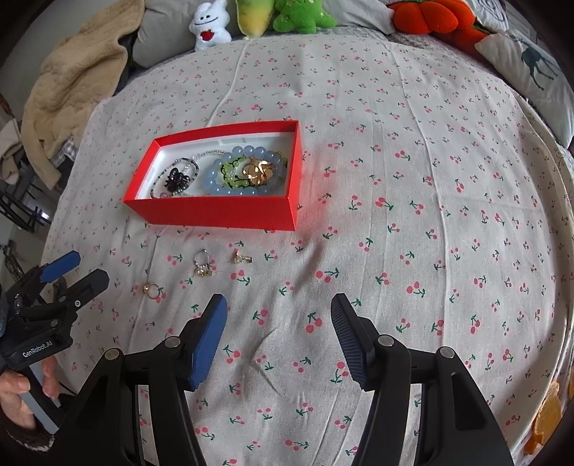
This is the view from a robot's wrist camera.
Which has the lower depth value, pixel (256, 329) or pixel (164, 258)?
pixel (256, 329)
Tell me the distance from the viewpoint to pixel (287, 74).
29.4 cm
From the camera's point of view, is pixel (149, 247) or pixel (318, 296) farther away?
pixel (149, 247)
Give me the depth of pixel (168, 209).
19.6 cm
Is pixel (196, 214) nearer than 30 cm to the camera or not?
yes
